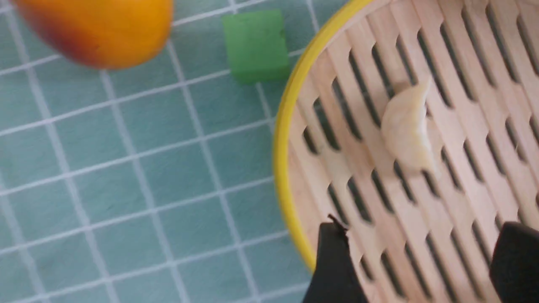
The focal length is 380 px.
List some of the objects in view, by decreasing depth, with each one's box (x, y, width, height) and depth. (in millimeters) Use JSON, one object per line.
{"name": "round wooden steamer tray", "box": [274, 0, 265, 303], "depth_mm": 220}
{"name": "green cube", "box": [222, 10, 68, 74], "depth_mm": 209}
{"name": "white dumpling", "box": [381, 78, 57, 97], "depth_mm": 205}
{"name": "orange mango", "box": [12, 0, 161, 69], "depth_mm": 190}

